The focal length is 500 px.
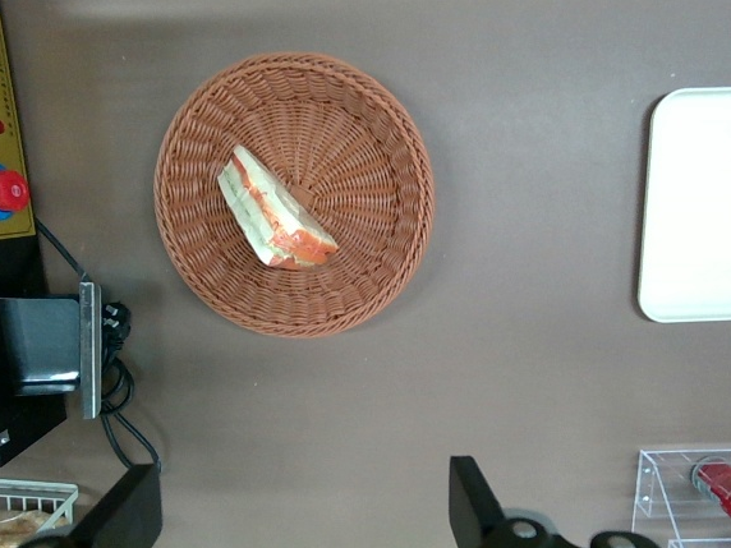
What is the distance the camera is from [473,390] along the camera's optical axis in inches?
23.94

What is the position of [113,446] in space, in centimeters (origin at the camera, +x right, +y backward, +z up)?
(-32.0, -62.8, -21.9)

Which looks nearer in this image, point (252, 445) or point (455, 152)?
point (455, 152)

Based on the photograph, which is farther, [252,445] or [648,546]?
[252,445]

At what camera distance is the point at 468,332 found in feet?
1.953

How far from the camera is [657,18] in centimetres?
52.9

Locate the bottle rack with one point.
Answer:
(715, 514)

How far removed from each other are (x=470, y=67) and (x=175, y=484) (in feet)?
2.055

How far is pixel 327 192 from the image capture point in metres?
0.555

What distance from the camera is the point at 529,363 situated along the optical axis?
60.0cm

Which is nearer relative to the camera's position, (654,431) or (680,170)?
(680,170)

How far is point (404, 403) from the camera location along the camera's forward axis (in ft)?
2.014

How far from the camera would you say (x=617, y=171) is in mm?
557

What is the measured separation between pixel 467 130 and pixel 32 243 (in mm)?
508

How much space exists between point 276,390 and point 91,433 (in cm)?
24.7

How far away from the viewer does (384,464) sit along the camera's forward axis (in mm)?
630

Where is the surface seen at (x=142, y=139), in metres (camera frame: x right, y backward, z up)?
(-0.250, -0.566, 0.150)

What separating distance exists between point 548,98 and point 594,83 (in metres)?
0.052
